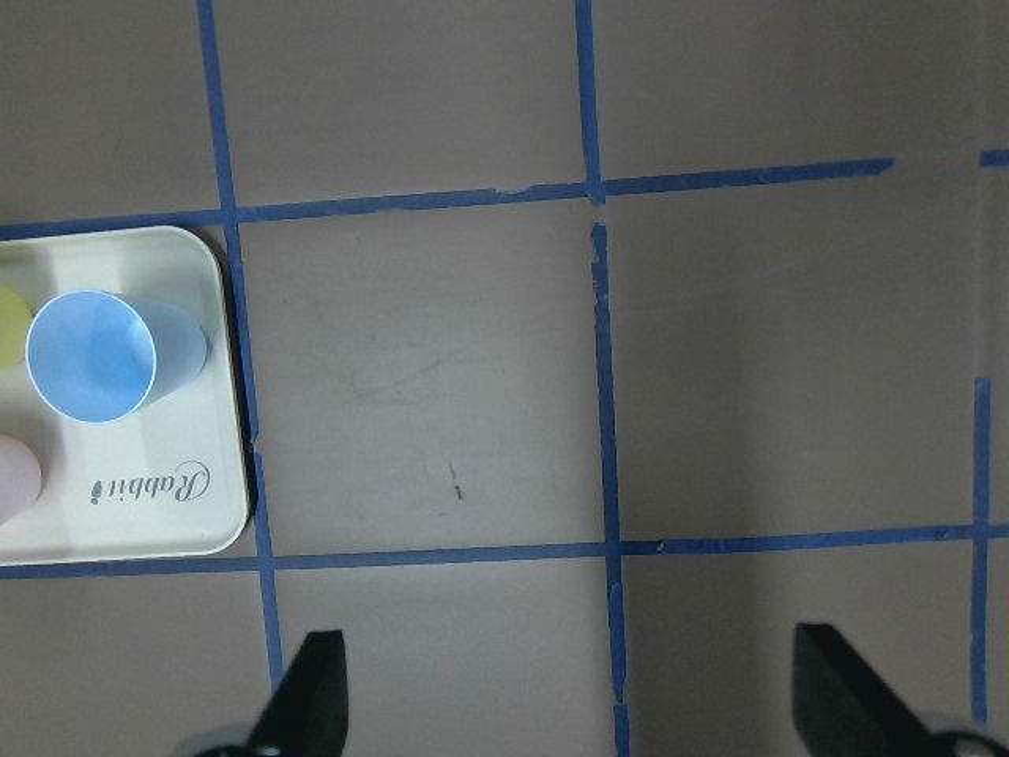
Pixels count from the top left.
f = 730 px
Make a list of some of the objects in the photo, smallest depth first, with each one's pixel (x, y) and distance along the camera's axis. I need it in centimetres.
blue plastic cup: [93, 357], 46.0 cm
yellow cup: [14, 313], 47.4 cm
white tray: [169, 478], 50.4 cm

